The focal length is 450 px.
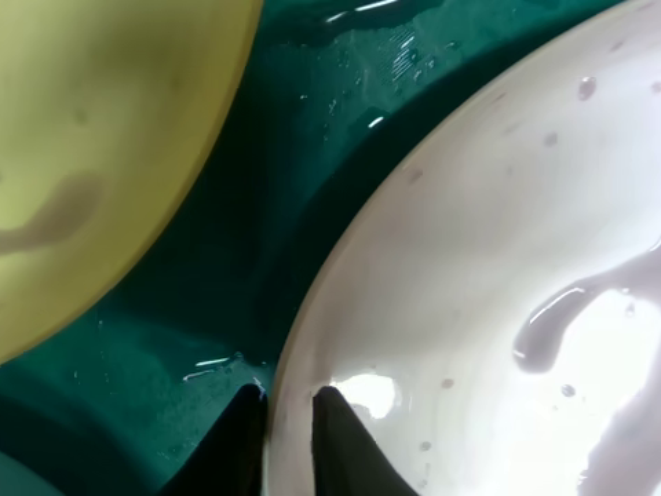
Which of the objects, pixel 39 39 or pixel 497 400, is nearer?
pixel 39 39

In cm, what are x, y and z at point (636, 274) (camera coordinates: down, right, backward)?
(0.6, 6.9, -10.6)

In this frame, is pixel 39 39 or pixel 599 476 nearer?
pixel 39 39

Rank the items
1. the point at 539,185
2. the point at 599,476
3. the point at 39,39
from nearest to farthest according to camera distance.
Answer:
the point at 39,39 → the point at 539,185 → the point at 599,476

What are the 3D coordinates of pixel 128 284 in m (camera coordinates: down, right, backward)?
(0.008, -0.045, -0.096)

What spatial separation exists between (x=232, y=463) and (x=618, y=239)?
0.09 m

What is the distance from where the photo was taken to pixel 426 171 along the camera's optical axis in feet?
0.30

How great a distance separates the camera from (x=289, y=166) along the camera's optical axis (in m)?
0.09

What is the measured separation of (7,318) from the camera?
0.08 m

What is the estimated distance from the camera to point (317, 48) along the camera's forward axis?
0.09 metres

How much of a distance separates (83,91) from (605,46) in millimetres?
99

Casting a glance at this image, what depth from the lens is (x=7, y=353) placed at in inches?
3.03

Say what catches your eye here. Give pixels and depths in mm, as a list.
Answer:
- white plate (508, 179): 94 mm

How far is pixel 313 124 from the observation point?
9.0cm

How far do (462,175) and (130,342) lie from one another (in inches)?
3.22

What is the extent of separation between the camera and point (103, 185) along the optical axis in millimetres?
84

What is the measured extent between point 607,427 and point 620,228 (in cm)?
5.4

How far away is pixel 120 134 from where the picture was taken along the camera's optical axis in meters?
0.08
